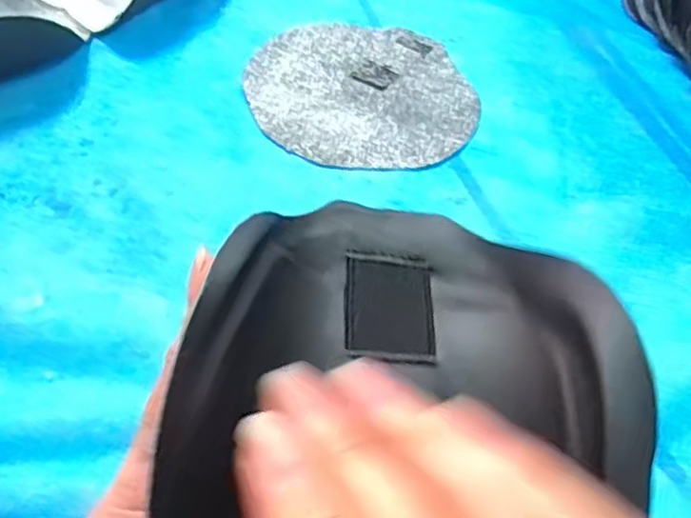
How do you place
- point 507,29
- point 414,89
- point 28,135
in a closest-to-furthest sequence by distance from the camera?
point 28,135 < point 414,89 < point 507,29

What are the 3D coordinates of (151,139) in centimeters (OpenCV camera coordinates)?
(-11.2, -6.9, 38.5)

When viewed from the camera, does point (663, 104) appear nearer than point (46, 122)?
No

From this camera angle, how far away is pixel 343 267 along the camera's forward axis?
0.199 metres

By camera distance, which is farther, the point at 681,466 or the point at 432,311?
the point at 681,466

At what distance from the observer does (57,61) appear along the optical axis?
41.1 centimetres

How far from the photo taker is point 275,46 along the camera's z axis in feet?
1.469

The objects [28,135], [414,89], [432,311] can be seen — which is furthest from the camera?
[414,89]

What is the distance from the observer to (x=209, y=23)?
1.527ft

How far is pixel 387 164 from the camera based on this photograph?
0.386 m

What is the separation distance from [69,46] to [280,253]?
312 millimetres

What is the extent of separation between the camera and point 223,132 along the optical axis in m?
0.393

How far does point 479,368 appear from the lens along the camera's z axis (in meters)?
0.185

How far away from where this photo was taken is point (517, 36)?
0.486m

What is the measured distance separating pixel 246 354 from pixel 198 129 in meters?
0.267

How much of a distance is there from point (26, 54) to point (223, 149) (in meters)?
0.133

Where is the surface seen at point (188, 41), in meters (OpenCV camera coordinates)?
(-0.106, -0.147, 0.450)

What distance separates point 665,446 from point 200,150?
282mm

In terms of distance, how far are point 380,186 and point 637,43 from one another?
0.255m

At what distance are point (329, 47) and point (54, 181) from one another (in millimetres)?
200

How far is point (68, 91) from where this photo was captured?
1.330 feet

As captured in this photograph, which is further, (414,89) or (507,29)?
(507,29)

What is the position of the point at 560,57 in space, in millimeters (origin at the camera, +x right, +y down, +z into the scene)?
(153, -143, 474)
